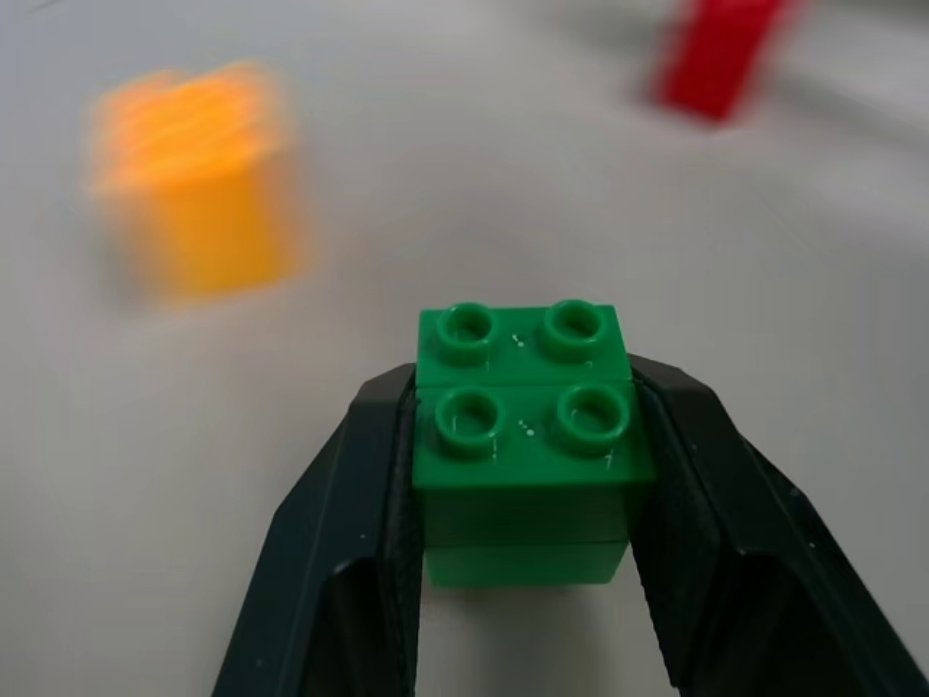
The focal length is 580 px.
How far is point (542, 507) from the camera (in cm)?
7.7
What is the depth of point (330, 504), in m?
0.064
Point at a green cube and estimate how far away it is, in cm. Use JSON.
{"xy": [526, 445], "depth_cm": 7.6}
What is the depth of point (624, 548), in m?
0.087
